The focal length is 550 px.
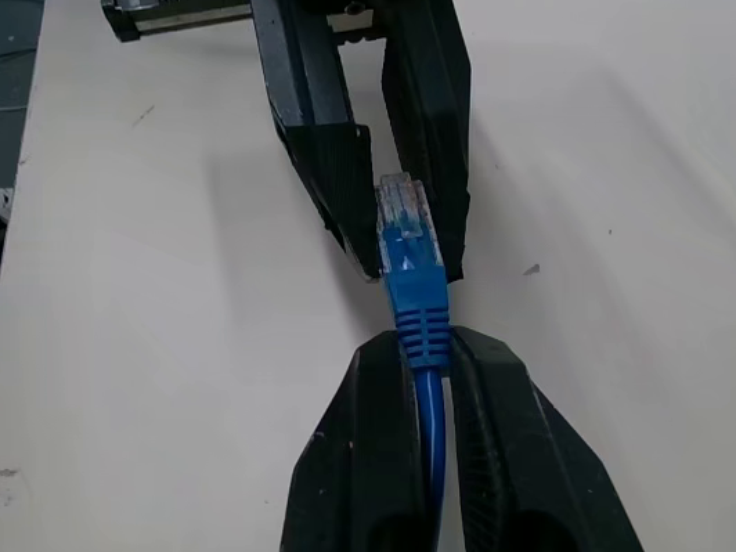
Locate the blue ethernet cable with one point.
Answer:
[410,276]

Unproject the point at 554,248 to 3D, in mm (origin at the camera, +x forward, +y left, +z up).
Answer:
(184, -63, 9)

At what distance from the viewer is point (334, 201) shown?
10.7 centimetres

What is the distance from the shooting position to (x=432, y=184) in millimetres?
113

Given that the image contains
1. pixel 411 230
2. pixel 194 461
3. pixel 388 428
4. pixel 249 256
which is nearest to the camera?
pixel 388 428

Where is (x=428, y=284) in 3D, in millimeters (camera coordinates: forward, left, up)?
(102, -11, -2)

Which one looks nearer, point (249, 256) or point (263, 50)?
point (263, 50)

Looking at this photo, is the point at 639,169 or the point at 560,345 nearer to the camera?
the point at 560,345

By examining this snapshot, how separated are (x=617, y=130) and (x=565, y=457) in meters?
0.19

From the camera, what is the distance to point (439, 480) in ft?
0.27

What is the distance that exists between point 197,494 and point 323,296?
0.07 m

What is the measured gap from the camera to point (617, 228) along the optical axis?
190mm

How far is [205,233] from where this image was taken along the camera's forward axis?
0.597 feet

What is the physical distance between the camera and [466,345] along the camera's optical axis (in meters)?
0.09

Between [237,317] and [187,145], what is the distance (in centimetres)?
7.6

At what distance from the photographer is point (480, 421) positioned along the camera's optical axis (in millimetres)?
71

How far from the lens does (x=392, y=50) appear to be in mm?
124

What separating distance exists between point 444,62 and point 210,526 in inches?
4.77
